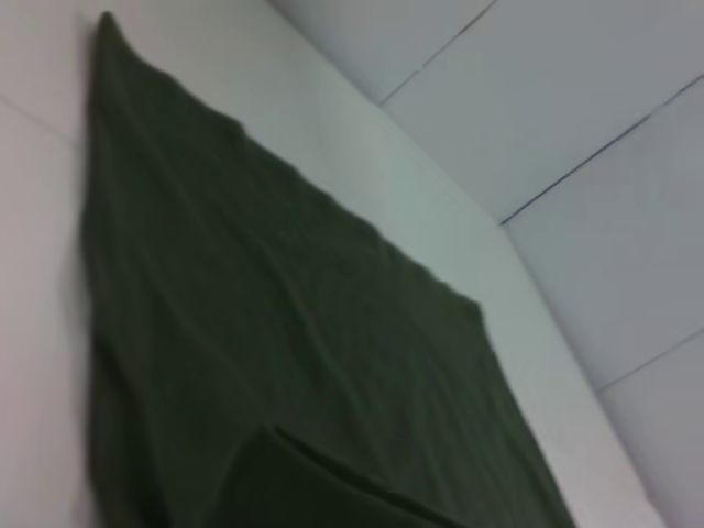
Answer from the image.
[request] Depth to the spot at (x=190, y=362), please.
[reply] Approximately 0.332 metres.
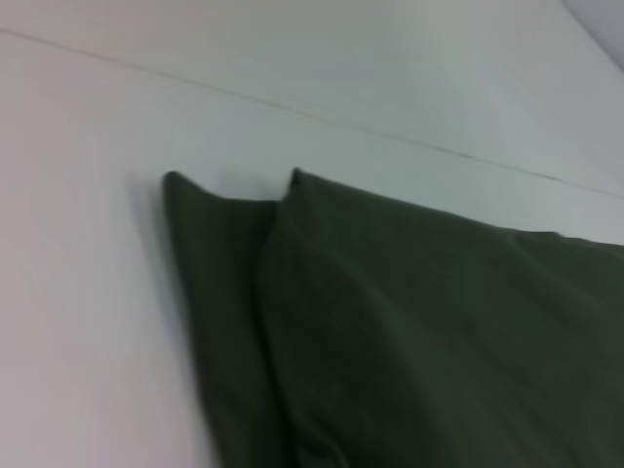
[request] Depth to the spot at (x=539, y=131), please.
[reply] Approximately 0.612 metres.
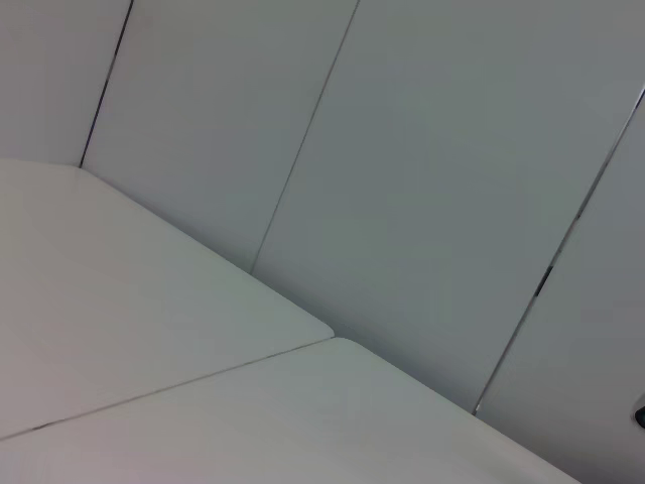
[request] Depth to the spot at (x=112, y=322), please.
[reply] Approximately 0.631 metres.
